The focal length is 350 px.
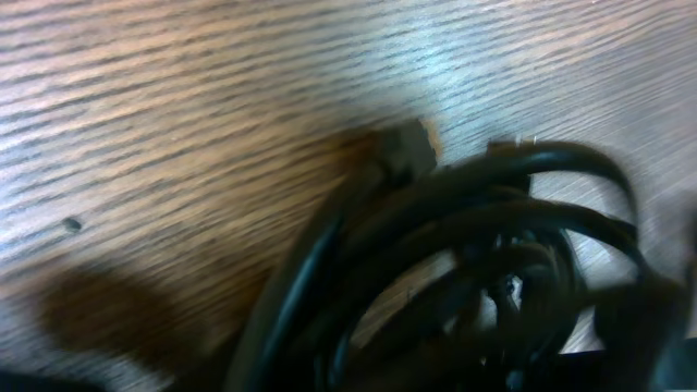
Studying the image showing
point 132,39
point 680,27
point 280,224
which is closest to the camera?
point 132,39

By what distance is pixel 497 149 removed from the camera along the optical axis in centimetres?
12.5

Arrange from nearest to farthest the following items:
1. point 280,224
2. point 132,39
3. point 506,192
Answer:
point 132,39, point 280,224, point 506,192

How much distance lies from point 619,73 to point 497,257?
0.111m

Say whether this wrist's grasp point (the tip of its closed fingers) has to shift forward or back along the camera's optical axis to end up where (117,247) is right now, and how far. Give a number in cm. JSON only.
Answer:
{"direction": "back", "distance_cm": 1.9}

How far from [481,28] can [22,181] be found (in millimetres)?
125

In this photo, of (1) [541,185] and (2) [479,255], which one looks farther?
(1) [541,185]

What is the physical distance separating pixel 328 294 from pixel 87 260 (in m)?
0.055

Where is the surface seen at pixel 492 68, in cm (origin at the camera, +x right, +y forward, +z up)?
(4.8, 11.8, 4.3)

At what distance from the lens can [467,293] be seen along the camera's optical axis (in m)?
0.106

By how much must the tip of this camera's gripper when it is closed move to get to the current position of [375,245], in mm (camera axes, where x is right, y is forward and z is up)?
(8, 1, 21)

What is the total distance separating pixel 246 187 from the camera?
8.7 cm

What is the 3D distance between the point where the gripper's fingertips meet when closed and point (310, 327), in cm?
1.0

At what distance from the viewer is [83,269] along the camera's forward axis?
0.074m

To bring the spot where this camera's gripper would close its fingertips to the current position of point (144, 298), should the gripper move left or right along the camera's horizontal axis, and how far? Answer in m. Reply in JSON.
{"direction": "left", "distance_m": 0.046}

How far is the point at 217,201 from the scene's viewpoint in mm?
85

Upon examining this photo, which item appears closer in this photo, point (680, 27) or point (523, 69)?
point (523, 69)

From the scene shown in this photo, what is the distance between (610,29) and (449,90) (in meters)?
0.090

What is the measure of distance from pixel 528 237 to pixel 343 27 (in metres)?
0.087

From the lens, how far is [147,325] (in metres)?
0.082

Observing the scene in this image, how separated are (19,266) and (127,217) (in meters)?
0.021

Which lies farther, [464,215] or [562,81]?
[562,81]

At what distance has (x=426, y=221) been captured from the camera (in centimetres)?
10.2

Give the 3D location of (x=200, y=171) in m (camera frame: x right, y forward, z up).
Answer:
(-0.034, 0.082, 0.006)

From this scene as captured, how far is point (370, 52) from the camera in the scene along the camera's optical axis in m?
0.096

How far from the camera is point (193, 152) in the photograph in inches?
3.15

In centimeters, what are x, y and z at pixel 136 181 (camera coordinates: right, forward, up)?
(-4.6, 7.6, 0.3)
